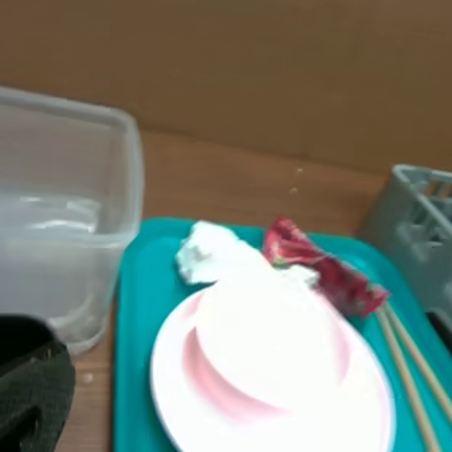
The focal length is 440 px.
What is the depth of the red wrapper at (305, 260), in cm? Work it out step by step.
Physical size ≈ 13.1 cm
Opposite edges: (267, 232), (374, 310)
Size in pixels = √((374 − 267)² + (310 − 232)²) = 132 px
Distance = focal length × physical size / size in pixels = 440 × 13.1 / 132 = 43.7 cm
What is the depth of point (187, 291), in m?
0.390
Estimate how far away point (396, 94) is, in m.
0.681
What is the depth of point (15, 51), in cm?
51.5
